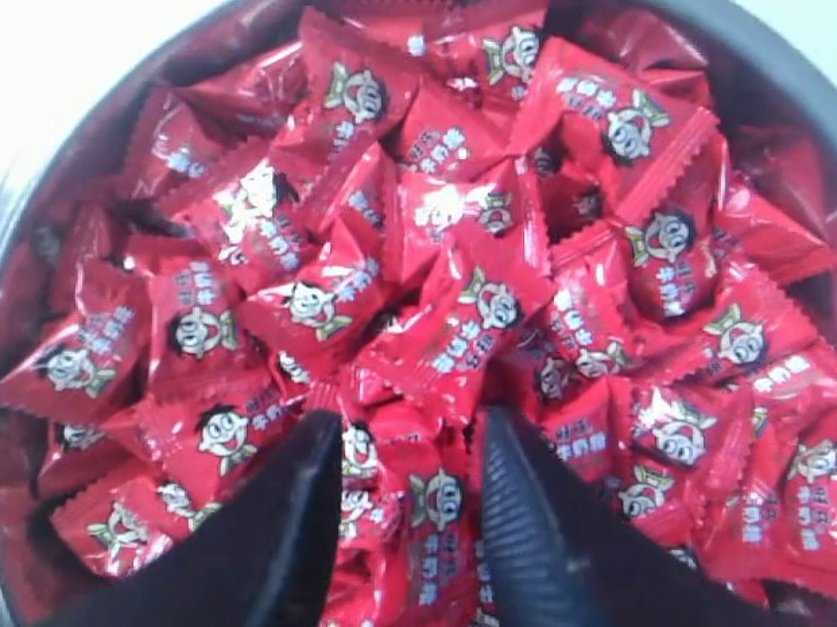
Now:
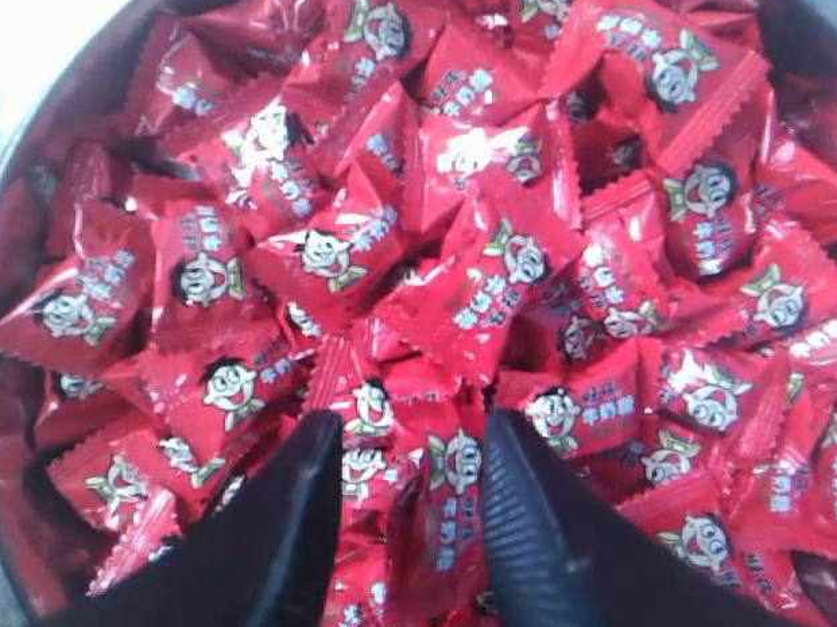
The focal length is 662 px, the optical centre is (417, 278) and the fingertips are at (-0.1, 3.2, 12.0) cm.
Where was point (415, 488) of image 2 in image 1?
[398, 526]
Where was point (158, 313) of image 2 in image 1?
[155, 365]
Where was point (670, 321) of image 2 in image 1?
[637, 360]
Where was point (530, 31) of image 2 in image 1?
[497, 93]
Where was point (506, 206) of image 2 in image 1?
[479, 256]
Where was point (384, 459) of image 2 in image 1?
[371, 499]
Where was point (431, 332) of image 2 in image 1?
[412, 376]
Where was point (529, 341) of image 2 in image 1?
[506, 383]
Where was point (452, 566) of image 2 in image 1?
[435, 601]
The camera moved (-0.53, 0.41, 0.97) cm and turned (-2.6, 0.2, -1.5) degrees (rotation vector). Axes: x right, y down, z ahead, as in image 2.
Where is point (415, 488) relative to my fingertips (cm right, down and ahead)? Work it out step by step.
In image 1: (398, 526)
Lens distortion: small
Without the rotation = (398, 526) rotated by (2.6, -0.2, 1.5) degrees = (390, 492)
Shift in x = 390 - 415 = -25 px
Pixels from centre = 390 - 417 = -27 px
Depth = (focal length · move right - pixels from centre · move ahead) / shift = (662 · (-0.53) - (-27) · 0.97) / (-25) = (-350.86 - (-26.19)) / (-25) = -324.67 / (-25) = 13.0 cm
Right of the camera = (x - centre x) · depth / focal length = (415 - 417) · 13.0 / 662 = 0.0 cm
Down from the camera = (y - centre y) · depth / focal length = (488 - 278) · 13.0 / 662 = 4.1 cm
Offset = (right, down, depth) - fingertips = (0.0, 4.1, 13.0) - (-0.1, 3.2, 12.0) = (0.1, 0.9, 1.0) cm
Would the fingertips close on that exact spot? maybe
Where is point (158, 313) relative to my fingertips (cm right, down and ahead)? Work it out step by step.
In image 1: (155, 365)
Lens distortion: small
Without the rotation = (155, 365) rotated by (2.6, -0.2, 1.5) degrees = (152, 328)
Shift in y = 328 - 313 = 15 px
Pixels from centre = 328 - 278 = 50 px
Depth = (focal length · move down - pixels from centre · move ahead) / shift = (662 · 0.41 - 50 · 0.97) / 15 = (271.42 - 48.5) / 15 = 222.92 / 15 = 14.9 cm
Right of the camera = (x - centre x) · depth / focal length = (158 - 417) · 14.9 / 662 = -5.8 cm
Down from the camera = (y - centre y) · depth / focal length = (313 - 278) · 14.9 / 662 = 0.8 cm
Offset = (right, down, depth) - fingertips = (-5.8, 0.8, 14.9) - (-0.1, 3.2, 12.0) = (-5.7, -2.4, 2.9) cm
Would the fingertips close on that exact spot? no
